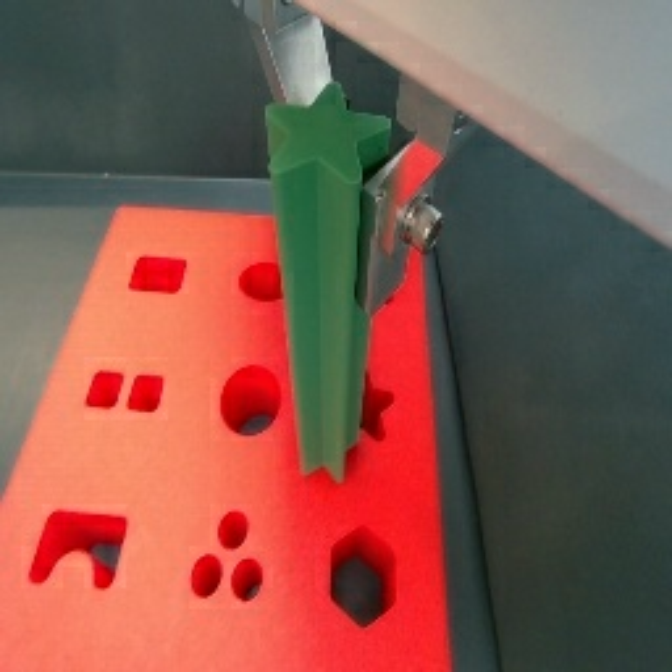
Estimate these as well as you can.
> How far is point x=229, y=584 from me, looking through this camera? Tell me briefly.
The estimated depth of point x=229, y=584 from the camera is 197mm.
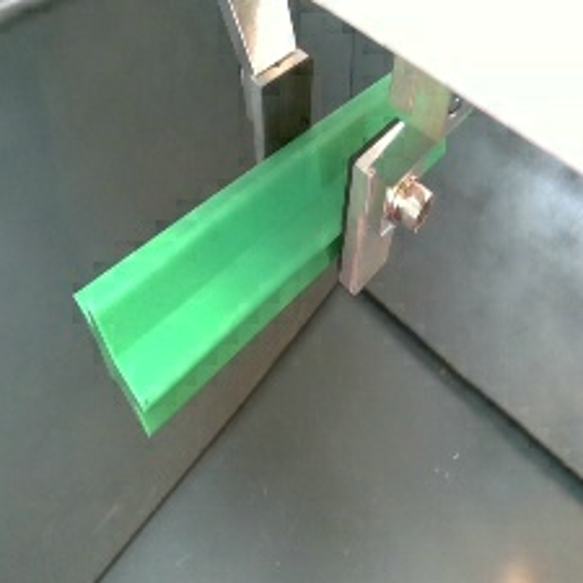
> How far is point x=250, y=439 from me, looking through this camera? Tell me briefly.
The estimated depth of point x=250, y=439 from the camera is 282mm.
